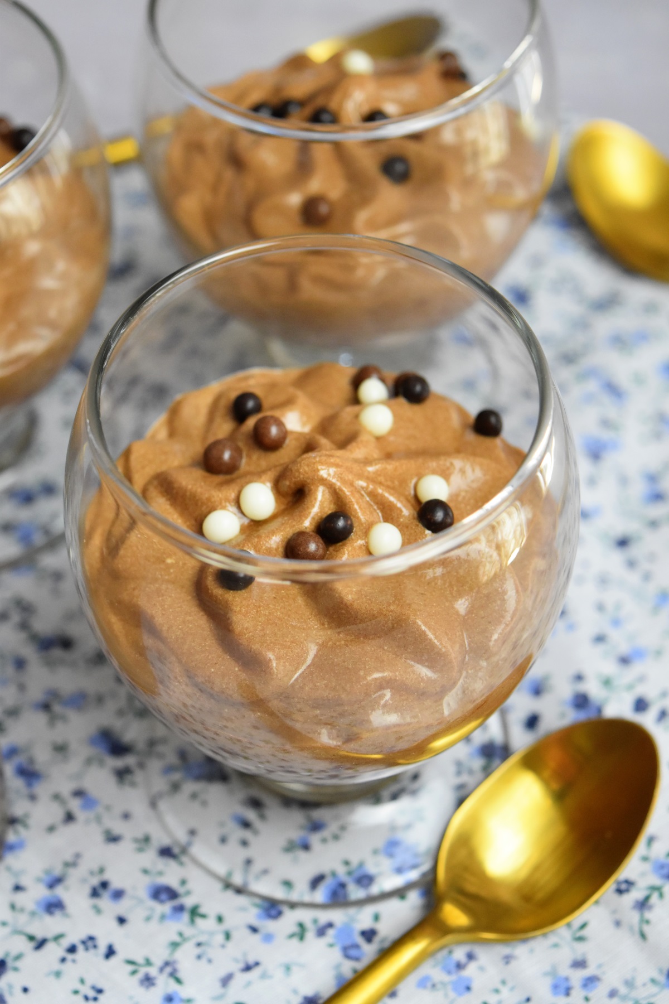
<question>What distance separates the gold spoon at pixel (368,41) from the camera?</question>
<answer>42.3 cm.</answer>
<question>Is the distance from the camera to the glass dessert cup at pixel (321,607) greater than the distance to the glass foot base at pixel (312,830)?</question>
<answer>Nope.</answer>
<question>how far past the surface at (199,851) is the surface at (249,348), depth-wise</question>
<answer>8.9 cm.</answer>
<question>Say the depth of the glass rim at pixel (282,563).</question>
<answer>24.1 cm.</answer>
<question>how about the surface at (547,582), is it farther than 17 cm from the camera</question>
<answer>Yep.</answer>
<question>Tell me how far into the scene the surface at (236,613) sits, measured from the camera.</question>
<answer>25.5 cm.</answer>
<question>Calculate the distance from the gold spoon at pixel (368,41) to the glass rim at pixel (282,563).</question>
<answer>22.3 cm.</answer>
